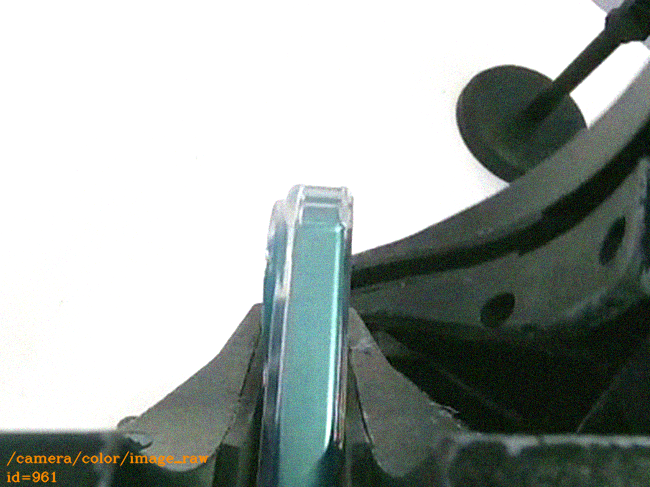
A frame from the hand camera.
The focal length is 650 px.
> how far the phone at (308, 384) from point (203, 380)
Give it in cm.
1.8
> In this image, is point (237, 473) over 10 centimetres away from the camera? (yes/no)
no
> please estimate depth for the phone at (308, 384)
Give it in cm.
9.0
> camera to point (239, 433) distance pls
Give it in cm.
8.0
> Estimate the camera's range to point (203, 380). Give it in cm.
9.8
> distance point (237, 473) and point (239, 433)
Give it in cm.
0.7
